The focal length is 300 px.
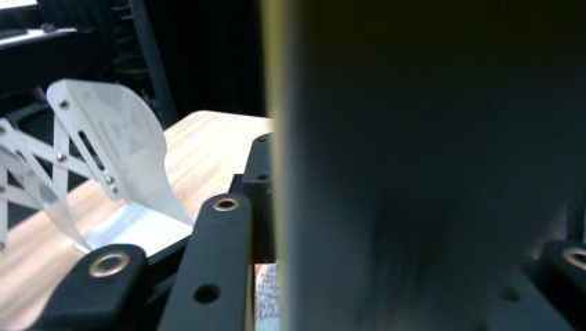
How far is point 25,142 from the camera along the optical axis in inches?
11.77

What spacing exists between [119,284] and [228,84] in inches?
54.42

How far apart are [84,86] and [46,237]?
20.9 cm

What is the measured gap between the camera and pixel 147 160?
0.317m

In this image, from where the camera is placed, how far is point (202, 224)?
0.069m

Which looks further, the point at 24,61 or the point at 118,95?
the point at 24,61

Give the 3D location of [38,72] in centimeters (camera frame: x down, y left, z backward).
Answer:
(-35.4, 96.4, -112.5)

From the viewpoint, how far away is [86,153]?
34.3 cm

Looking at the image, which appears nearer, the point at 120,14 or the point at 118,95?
the point at 118,95

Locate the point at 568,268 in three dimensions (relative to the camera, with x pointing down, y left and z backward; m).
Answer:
(0.019, -0.051, -0.056)

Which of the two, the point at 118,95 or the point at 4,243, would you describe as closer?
the point at 118,95

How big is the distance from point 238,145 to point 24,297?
31.8 cm

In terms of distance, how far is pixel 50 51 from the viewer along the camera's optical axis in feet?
3.800

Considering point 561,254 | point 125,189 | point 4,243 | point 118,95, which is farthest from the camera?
point 125,189

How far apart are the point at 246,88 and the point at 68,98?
1046 mm

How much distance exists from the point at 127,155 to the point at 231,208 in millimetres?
308

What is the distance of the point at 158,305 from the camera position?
6.1cm

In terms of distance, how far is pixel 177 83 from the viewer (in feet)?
4.539

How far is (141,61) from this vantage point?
66.17 inches

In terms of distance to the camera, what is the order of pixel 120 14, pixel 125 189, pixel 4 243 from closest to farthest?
pixel 4 243 < pixel 125 189 < pixel 120 14

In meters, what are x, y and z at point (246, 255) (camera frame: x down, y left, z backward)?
(0.018, 0.009, -0.061)

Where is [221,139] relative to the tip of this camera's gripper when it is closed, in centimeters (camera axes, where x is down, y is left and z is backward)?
(-4.7, 13.4, -41.3)

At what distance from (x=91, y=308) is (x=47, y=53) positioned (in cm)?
150.1

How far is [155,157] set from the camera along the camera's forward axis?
304 mm

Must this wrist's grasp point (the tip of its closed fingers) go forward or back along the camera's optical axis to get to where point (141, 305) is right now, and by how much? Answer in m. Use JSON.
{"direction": "back", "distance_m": 0.054}

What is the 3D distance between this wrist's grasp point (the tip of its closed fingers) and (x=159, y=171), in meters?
0.254

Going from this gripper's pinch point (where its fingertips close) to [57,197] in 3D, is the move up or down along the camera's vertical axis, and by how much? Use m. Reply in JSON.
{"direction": "down", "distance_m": 0.034}
